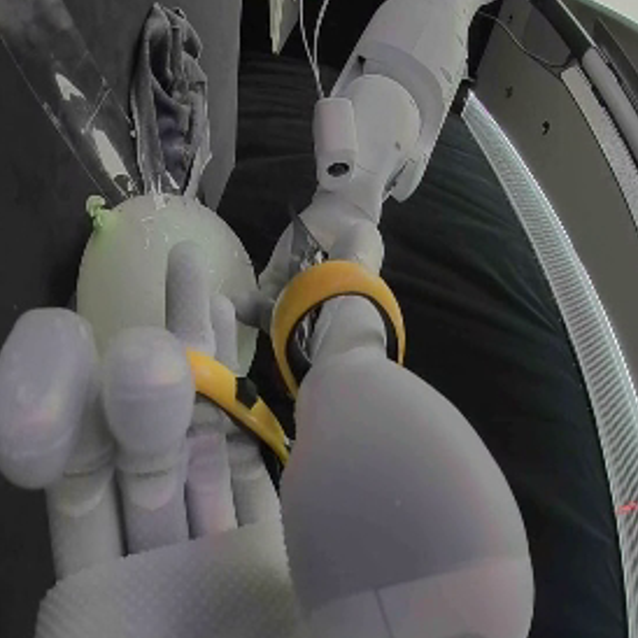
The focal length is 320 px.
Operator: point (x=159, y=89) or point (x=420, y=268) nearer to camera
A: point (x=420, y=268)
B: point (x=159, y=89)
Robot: B
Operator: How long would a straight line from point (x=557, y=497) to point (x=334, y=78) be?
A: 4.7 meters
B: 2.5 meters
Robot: B
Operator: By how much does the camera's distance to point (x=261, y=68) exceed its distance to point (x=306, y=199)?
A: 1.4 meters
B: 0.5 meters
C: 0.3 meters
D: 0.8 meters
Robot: D
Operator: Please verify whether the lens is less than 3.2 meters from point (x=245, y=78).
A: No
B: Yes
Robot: B
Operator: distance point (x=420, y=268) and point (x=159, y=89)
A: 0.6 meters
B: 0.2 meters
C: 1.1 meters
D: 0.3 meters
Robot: C
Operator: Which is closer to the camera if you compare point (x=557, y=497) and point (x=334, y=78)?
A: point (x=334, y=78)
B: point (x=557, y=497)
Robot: B
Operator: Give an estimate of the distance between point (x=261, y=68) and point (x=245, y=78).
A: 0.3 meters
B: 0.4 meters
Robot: A
